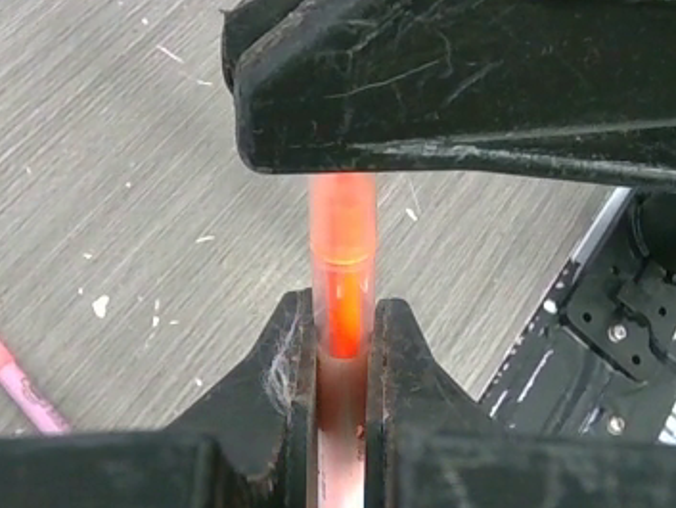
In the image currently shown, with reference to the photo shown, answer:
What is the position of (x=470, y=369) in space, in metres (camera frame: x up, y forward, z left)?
(-0.066, 0.435, -0.076)

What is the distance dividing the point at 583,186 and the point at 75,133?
0.319m

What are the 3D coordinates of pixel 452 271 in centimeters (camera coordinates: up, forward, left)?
(-1.0, 45.0, -6.9)

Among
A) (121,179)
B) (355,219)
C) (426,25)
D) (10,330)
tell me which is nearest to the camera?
(426,25)

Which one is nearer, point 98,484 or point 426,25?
point 98,484

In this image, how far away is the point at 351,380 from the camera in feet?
0.325

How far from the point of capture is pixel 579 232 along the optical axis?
1.589 feet

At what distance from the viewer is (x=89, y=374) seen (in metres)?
0.374

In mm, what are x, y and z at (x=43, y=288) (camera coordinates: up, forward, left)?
(-17, 378, 148)

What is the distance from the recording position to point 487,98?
0.088 meters

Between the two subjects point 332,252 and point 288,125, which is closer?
point 288,125

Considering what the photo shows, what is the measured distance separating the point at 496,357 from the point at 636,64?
36.8cm

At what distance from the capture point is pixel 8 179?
38.8cm

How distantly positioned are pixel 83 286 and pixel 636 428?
12.94 inches

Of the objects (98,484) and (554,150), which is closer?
(98,484)

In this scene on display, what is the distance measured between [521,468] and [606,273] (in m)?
0.467

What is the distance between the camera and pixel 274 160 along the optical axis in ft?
0.286

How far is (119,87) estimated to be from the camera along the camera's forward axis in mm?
420

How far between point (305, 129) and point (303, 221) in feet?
1.133

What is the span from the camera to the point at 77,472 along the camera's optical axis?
1.37 inches

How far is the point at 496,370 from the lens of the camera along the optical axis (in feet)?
1.446

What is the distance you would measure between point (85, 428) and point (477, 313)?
22.5 centimetres

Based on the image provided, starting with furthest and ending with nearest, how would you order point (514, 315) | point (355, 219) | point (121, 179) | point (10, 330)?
point (514, 315)
point (121, 179)
point (10, 330)
point (355, 219)
